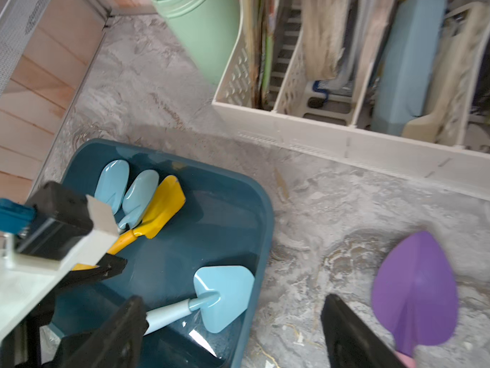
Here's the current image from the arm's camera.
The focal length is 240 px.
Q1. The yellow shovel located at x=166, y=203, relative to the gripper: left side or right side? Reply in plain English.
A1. For alignment with the yellow shovel located at x=166, y=203, the direction of travel is left.

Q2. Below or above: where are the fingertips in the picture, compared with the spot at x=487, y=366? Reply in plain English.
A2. The fingertips appear above the spot at x=487, y=366 in the picture.

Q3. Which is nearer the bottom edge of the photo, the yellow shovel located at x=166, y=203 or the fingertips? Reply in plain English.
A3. The fingertips are closer to the bottom edge than the yellow shovel located at x=166, y=203.

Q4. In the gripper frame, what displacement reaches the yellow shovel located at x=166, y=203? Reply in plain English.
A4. In the end effector's own frame, reaching the yellow shovel located at x=166, y=203 takes a move of 10.4 cm to the left, 10.5 cm down and 23.1 cm forward.

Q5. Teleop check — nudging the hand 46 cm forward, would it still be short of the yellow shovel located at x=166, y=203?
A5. No

